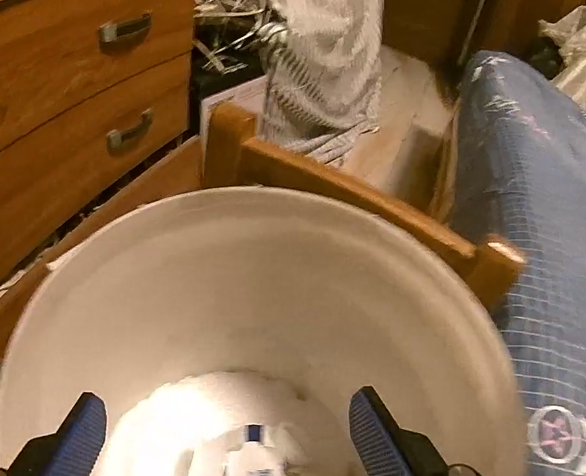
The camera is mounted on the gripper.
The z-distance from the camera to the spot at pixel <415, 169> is 1.305 meters.
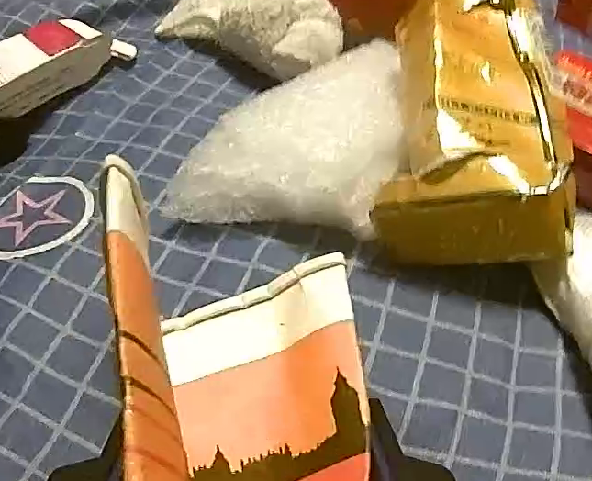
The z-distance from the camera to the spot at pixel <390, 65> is 0.195 meters.
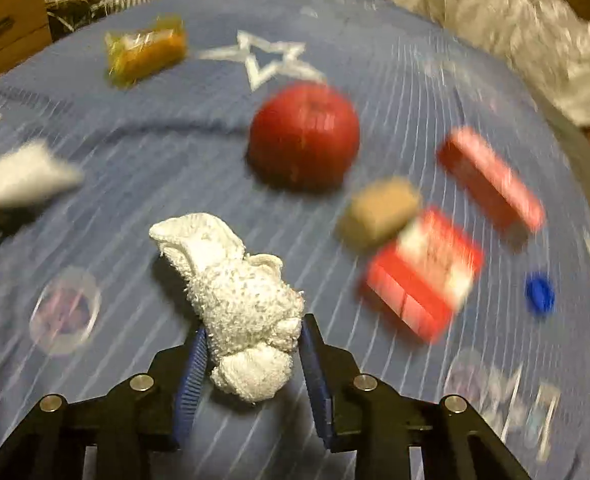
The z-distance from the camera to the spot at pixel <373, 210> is 0.182 meters.
